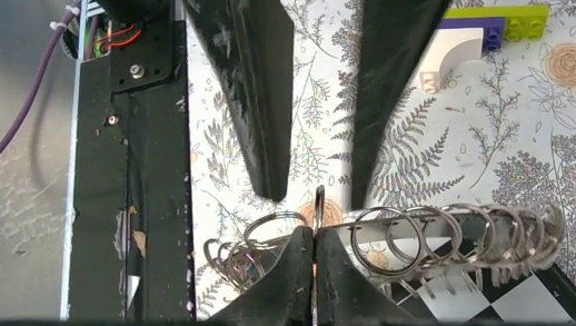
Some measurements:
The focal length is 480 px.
**Is the camera more than 200 mm away from the spot at (327, 283)? Yes or no?**
No.

**Is the camera more than 200 mm away from the spot at (365, 283)? Yes or no?**
No.

**Is the camera more than 200 mm away from the spot at (419, 52)? Yes or no?**
No.

**Is the camera more than 200 mm away from the spot at (156, 312)? Yes or no?**
Yes.

**Is the camera more than 800 mm away from the spot at (446, 70)? Yes or no?**
No.

**Is the camera more than 200 mm away from the spot at (198, 111)? Yes or no?**
Yes.

